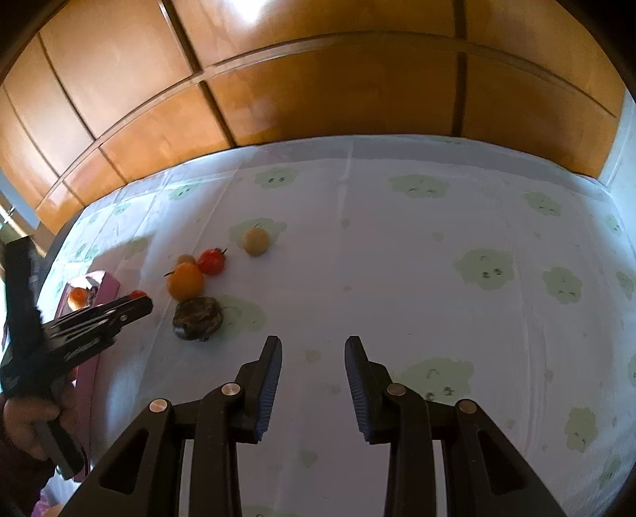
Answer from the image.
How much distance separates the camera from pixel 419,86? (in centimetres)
23.6 centimetres.

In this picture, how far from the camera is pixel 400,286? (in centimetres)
19.4 centimetres.

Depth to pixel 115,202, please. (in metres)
0.426 metres.

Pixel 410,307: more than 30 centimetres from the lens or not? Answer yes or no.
No.

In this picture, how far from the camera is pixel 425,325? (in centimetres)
17.3 centimetres.

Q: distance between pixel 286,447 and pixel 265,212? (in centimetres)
23.5 centimetres.

